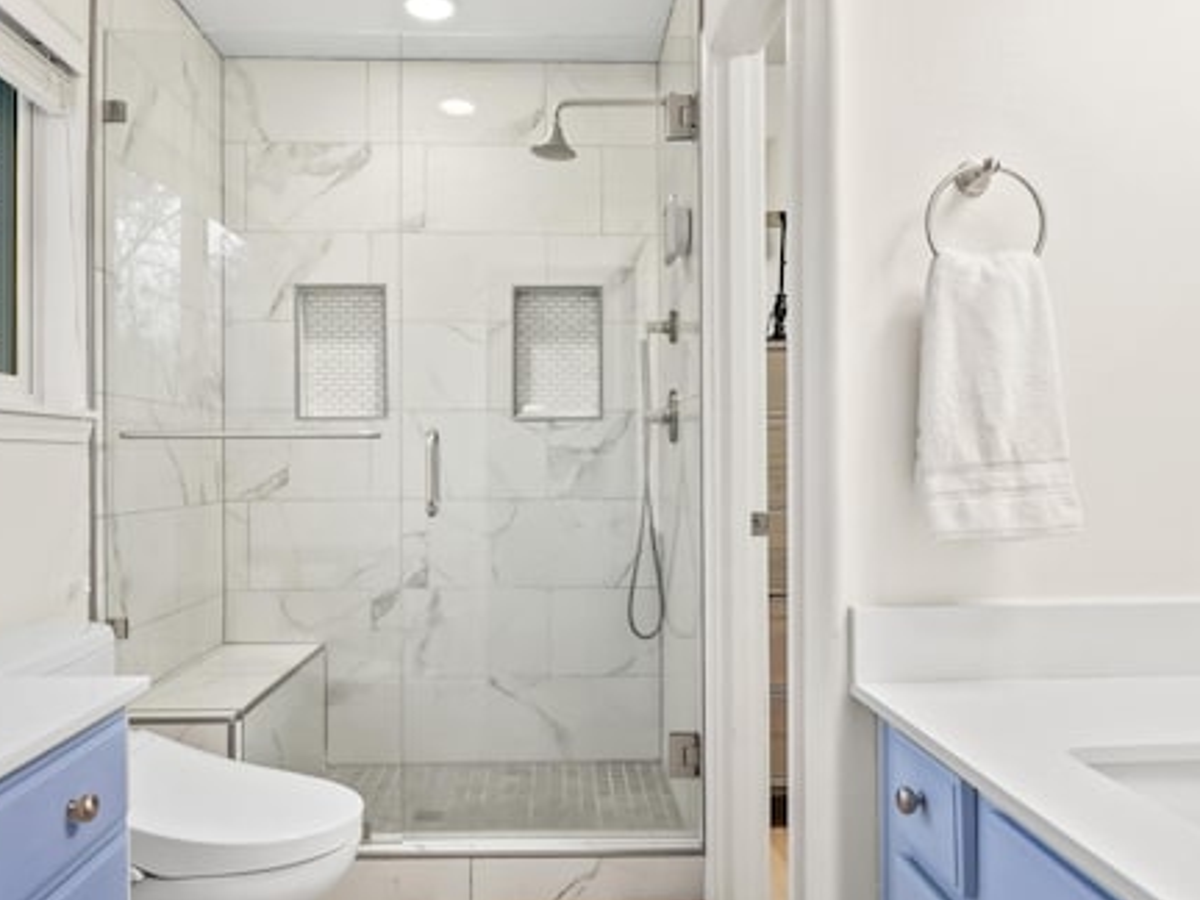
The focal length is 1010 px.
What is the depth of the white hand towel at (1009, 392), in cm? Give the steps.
Opposite edges: (966, 250), (1005, 538)
Physical size ≈ 38.9 cm
Size in pixels = √((1005 - 966)² + (538 - 250)²) = 291 px
Depth = focal length · physical size / size in pixels = 1010 · 38.9 / 291 = 135.0 cm
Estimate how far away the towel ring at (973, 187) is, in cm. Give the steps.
Opposite edges: (923, 211), (1047, 211)
Physical size ≈ 17.4 cm
Size in pixels = 1047 - 923 = 124 px
Depth = focal length · physical size / size in pixels = 1010 · 17.4 / 124 = 141.7 cm
